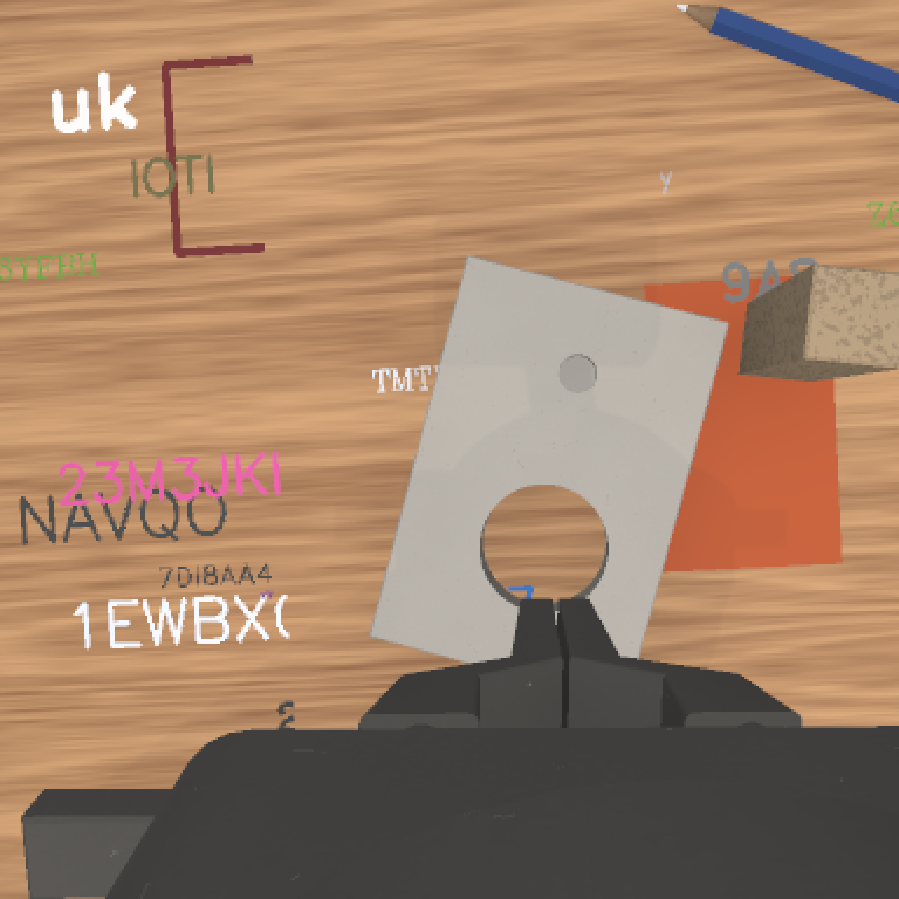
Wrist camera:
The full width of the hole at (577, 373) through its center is 0.011 meters.
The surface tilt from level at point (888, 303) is 0°.
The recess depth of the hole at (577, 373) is 0.006 meters.
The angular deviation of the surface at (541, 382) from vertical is 90°.
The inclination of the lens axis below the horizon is 83°.
